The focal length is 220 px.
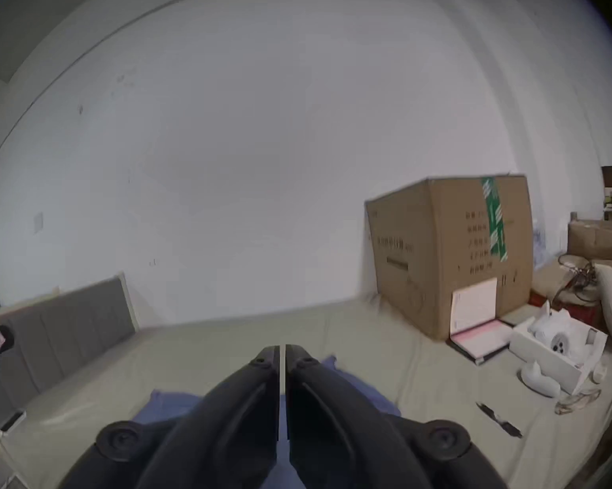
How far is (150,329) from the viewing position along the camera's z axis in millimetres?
1091

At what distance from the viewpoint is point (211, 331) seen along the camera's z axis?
0.982 m

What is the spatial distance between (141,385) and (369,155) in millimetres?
1463

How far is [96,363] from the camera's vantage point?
24.75 inches

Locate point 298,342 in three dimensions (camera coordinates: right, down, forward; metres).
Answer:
(-0.021, 0.364, 0.787)

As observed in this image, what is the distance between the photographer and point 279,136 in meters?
1.127

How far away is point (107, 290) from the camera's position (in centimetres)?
93.1

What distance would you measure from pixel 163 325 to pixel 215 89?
4.914ft

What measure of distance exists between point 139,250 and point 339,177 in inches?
49.05

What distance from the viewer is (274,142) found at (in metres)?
1.128

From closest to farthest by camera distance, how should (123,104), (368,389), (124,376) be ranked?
(368,389) → (124,376) → (123,104)

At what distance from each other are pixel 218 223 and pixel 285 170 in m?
0.460

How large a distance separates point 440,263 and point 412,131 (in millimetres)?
949

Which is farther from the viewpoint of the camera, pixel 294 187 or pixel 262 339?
pixel 294 187

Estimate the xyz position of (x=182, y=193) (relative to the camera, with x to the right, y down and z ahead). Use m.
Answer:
(-0.687, -0.297, 1.113)

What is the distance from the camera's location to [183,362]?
68.7cm

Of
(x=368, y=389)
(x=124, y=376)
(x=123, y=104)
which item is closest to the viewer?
(x=368, y=389)

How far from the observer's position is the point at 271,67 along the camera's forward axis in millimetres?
1092

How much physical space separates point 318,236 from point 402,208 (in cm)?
49.8

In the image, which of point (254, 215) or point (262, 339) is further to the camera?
point (254, 215)

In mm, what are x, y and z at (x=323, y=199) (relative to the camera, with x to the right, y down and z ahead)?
(95, -238, 1163)

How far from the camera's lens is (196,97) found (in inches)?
42.57
